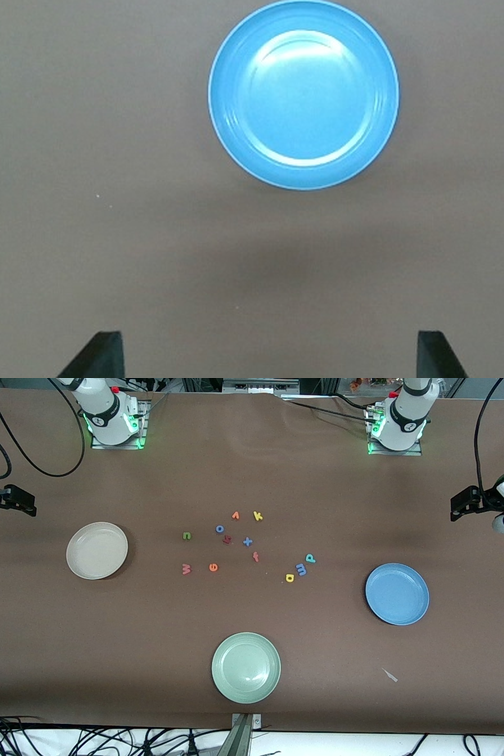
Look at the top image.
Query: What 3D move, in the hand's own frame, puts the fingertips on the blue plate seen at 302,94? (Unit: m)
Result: 0.009 m to the right, 0.094 m up, 0.380 m forward
